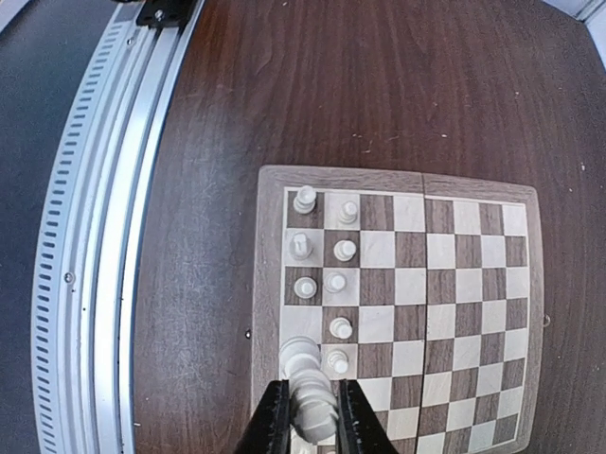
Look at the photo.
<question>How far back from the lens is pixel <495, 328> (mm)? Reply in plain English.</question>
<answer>Looking through the camera, pixel <495, 328> is about 252 millimetres away.</answer>
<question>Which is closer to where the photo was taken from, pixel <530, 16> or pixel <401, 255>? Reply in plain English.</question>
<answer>Comparing how far pixel <530, 16> and pixel <401, 255> are from the camera, the nearer is pixel <401, 255>.</answer>
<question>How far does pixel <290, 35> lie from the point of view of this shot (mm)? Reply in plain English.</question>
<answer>The distance from the camera to pixel <290, 35> is 318 millimetres.</answer>
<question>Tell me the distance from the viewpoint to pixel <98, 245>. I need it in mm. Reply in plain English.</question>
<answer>Relative to the camera, pixel <98, 245> sits at a depth of 260 millimetres.</answer>
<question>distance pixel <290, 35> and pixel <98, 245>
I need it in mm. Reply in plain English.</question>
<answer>A string stretched from pixel <290, 35> to pixel <98, 245> would measure 299 millimetres.</answer>
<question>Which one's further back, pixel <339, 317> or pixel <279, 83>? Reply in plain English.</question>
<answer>Depth comparison of pixel <339, 317> and pixel <279, 83>: the farther is pixel <279, 83>.</answer>
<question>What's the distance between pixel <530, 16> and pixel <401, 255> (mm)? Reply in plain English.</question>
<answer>A string stretched from pixel <530, 16> to pixel <401, 255> would measure 501 millimetres.</answer>
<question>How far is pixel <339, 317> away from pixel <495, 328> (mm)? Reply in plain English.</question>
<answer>The distance from pixel <339, 317> to pixel <495, 328> is 151 millimetres.</answer>
